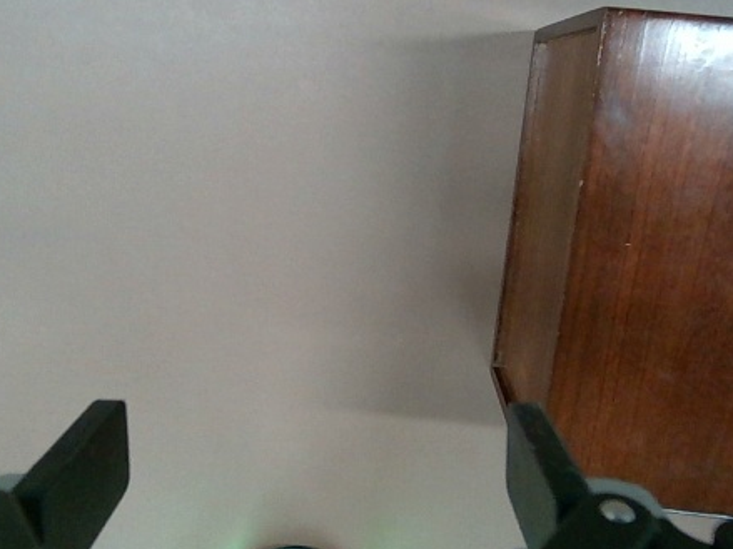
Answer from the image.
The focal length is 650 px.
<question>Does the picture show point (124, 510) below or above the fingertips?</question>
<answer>Below.</answer>
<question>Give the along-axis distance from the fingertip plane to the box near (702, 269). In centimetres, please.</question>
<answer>Approx. 26.1cm.</answer>
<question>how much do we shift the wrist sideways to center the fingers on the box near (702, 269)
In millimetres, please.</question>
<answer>237mm to the right.</answer>
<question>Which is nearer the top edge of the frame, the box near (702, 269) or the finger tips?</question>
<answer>The box near (702, 269).</answer>
